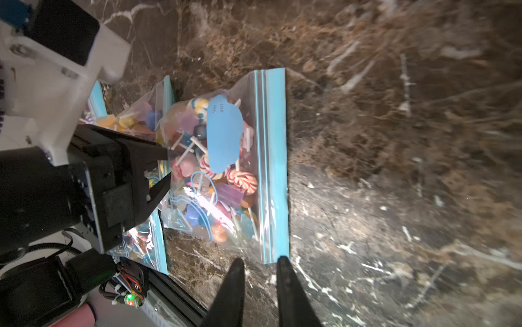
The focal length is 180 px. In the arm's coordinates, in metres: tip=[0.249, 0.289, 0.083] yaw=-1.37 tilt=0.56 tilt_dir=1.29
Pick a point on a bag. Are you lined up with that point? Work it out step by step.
Bag: pixel (226, 209)
Where the gripper would land: (302, 208)
Error right in the image ≈ -0.063 m
Error up in the image ≈ -0.005 m
Image right, in the arm's axes = (cos(yaw), sin(yaw)) = (cos(-1.37), sin(-1.37)) = (0.199, -0.980)
Image up, in the arm's axes = (-sin(yaw), cos(yaw)) = (0.980, 0.199)
Move = error right × image right + error up × image up = -0.063 × (0.199, -0.980) + (-0.005) × (0.980, 0.199) = (-0.017, 0.061) m
Target = tip + move = (0.249, 0.289) + (-0.017, 0.061) = (0.232, 0.350) m
Length of the move = √((-0.017)² + 0.061²) = 0.063 m
Lined up (within 0.02 m)? 0.063 ≥ 0.02, so no
